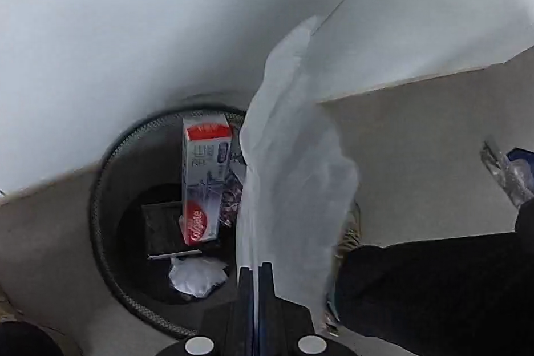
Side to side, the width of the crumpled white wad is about 0.067 m.
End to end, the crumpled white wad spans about 0.094 m.
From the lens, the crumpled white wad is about 0.530 m away.
